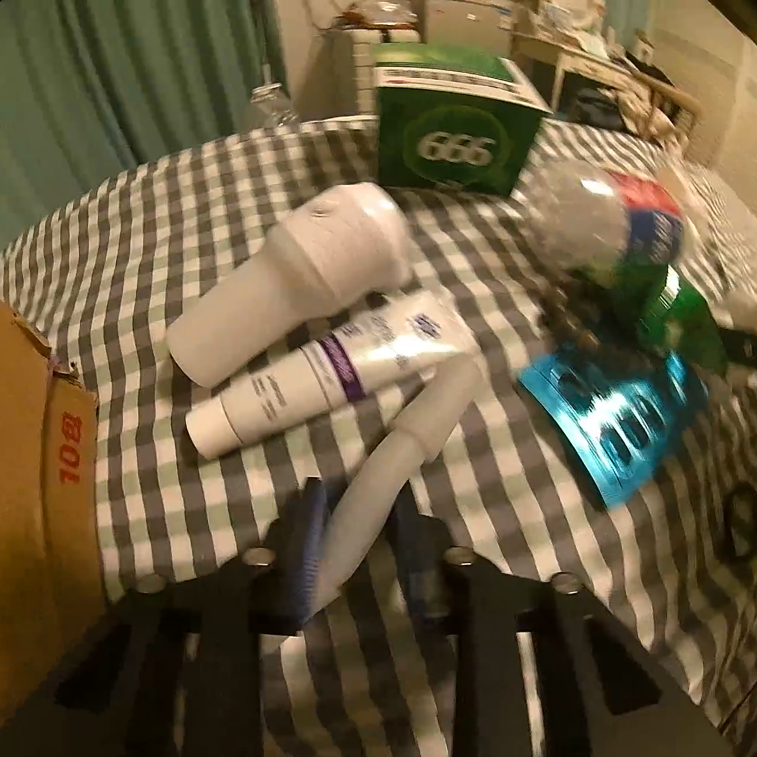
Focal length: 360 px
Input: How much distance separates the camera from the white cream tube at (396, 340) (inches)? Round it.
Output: roughly 5in
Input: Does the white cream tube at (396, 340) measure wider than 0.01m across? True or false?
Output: true
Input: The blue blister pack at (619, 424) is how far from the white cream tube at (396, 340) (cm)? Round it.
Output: roughly 10cm
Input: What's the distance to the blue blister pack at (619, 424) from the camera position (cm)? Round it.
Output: roughly 11cm
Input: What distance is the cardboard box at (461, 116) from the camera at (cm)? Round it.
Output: roughly 13cm
